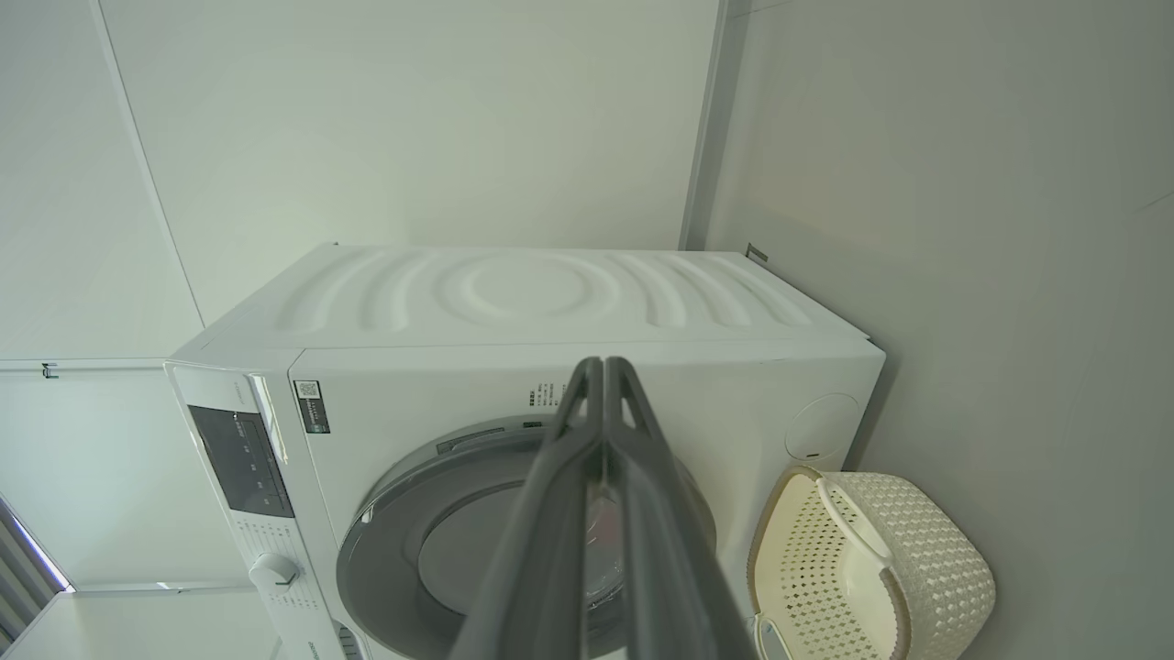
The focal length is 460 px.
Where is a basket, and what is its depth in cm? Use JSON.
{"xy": [906, 574], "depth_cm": 36.7}
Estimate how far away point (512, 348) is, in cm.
45.7
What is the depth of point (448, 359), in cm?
43.4
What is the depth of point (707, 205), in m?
0.95
